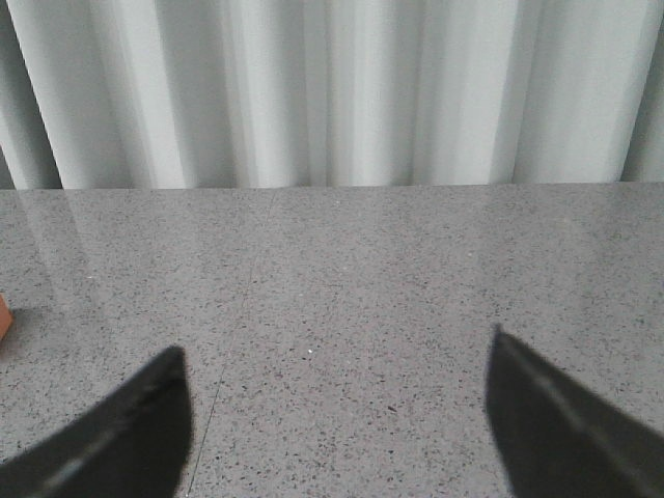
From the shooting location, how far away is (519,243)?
0.53 m

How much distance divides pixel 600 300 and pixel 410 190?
26.6 cm

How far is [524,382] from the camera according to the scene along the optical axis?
3.68 inches

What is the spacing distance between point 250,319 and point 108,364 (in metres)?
0.11

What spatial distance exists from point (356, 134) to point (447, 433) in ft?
1.33

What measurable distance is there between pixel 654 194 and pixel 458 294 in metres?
0.34

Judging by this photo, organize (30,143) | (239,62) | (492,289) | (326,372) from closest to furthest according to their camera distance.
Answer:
(326,372)
(492,289)
(239,62)
(30,143)

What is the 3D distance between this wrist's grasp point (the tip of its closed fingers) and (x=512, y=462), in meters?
0.04

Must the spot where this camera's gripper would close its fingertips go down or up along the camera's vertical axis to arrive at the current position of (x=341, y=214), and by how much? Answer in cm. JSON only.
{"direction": "up", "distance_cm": 5.9}

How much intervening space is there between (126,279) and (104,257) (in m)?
0.05

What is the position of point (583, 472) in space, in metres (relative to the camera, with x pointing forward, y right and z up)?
(0.074, 0.037, -0.034)

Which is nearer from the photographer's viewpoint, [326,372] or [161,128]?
[326,372]

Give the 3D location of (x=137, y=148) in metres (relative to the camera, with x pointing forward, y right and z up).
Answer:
(0.671, -0.250, 0.115)

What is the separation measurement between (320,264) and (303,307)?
7.0 cm

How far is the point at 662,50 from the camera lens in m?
0.61

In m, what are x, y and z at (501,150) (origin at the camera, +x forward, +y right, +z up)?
(0.655, 0.221, 0.110)

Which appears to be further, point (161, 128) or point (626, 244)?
point (161, 128)

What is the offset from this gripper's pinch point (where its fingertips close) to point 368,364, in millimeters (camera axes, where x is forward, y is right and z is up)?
(269, 27, -64)

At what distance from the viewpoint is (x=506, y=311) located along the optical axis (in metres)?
0.44

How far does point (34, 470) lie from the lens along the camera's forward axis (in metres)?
0.07

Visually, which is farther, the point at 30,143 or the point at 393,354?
the point at 30,143

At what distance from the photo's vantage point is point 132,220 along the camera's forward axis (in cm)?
59.1

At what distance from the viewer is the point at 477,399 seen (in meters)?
0.35

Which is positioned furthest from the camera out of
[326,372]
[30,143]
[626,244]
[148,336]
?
[30,143]

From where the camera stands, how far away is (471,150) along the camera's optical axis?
65.3cm

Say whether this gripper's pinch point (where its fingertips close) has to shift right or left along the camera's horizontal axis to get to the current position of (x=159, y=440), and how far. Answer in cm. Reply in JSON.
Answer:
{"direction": "left", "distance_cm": 3.4}

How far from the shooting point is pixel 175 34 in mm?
577
